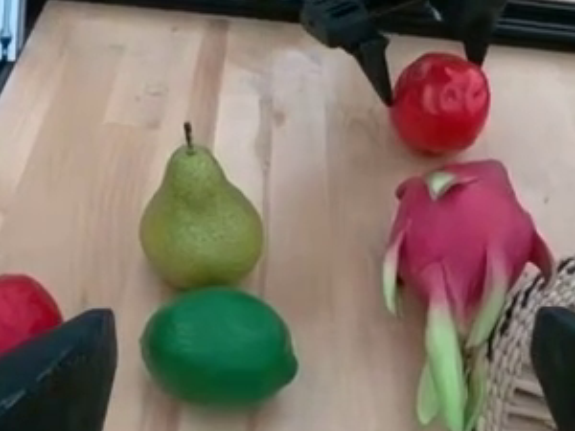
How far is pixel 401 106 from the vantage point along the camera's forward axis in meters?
0.51

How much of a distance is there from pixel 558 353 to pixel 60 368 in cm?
7.5

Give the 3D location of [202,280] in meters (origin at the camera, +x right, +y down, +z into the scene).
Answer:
(-0.052, 0.040, 0.374)

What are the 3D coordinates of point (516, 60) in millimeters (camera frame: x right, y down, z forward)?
(231, -157, 637)

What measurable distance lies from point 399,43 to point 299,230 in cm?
27.9

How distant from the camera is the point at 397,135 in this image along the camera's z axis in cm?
52.7

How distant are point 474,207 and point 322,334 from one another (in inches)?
4.80

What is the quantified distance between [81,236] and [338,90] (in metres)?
0.27

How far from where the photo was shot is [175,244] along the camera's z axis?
367 mm

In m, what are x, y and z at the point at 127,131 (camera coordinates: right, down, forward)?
(-0.130, -0.068, 0.497)

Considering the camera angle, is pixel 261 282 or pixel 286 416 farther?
pixel 261 282

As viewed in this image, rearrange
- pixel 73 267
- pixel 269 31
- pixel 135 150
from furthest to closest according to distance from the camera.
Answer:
pixel 269 31 > pixel 135 150 > pixel 73 267

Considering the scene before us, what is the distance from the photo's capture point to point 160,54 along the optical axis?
56.8cm

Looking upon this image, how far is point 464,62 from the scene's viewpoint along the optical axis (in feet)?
1.64

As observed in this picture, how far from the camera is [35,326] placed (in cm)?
32.1

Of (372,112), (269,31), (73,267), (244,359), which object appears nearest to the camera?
(244,359)

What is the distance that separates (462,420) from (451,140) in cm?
24.4

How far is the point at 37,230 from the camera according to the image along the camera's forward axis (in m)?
0.42

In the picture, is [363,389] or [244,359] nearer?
[244,359]

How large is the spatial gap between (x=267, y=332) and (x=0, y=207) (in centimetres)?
22.6

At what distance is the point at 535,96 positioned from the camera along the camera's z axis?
0.60 meters

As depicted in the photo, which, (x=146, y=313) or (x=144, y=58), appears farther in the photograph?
(x=144, y=58)

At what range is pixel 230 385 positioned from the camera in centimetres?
32.2
